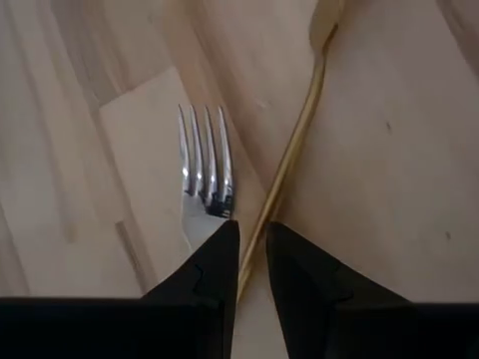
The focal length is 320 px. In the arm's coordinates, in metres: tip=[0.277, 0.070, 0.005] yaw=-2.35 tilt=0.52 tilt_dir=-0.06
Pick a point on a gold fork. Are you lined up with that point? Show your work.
Gold fork: pixel (299, 126)
Going straight down, the gripper lands at: (269, 233)
Offset right in the picture ~ 0.012 m
Offset up in the picture ~ 0.040 m
Picture right, in the arm's axes = (cos(yaw), sin(yaw)) = (cos(-2.35), sin(-2.35)) = (-0.703, -0.711)
Picture up, in the arm's axes = (-sin(yaw), cos(yaw)) = (0.711, -0.703)
Move = offset right * picture right + offset up * picture up = 0.012 * (-0.703, -0.711) + 0.040 * (0.711, -0.703) = (0.020, -0.037) m
Target = tip + move = (0.277, 0.070) + (0.020, -0.037) = (0.297, 0.033) m
Length of the move = sqrt(0.020**2 + (-0.037)**2) = 0.042 m
Lined up (within 0.02 m)? 0.042 >= 0.02, so no
